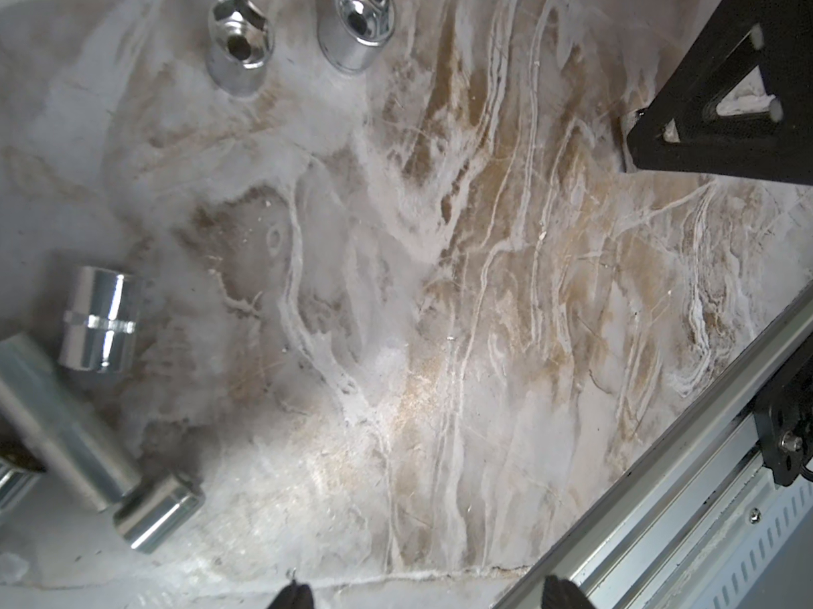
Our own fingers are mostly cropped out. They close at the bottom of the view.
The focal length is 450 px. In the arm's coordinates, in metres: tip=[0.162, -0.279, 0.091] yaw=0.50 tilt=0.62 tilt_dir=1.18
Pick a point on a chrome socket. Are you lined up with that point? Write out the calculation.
Chrome socket: at (240, 50)
Going straight down, the gripper lands at: (325, 478)
Offset right in the image ~ -0.025 m
Offset up in the image ~ 0.127 m
Image right, in the arm's axes = (cos(yaw), sin(yaw)) = (cos(0.50), sin(0.50)) = (0.878, 0.479)
Image up, in the arm's axes = (-sin(yaw), cos(yaw)) = (-0.479, 0.878)
Move = offset right * image right + offset up * image up = -0.025 * (0.878, 0.479) + 0.127 * (-0.479, 0.878) = (-0.083, 0.100) m
Goal = tip + move = (0.162, -0.279) + (-0.083, 0.100) = (0.079, -0.179) m
Distance to move = sqrt((-0.083)**2 + 0.100**2) = 0.130 m
Lined up (within 0.02 m)? 0.130 >= 0.02, so no
